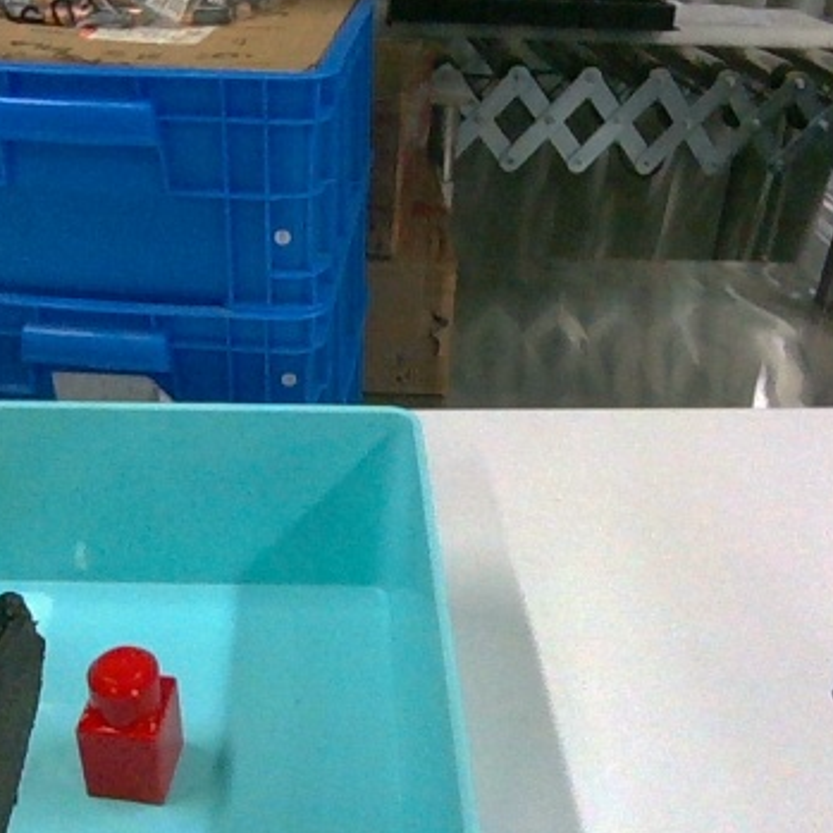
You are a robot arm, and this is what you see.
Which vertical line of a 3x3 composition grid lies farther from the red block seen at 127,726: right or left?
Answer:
right
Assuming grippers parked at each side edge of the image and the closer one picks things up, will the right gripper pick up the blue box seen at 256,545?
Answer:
no
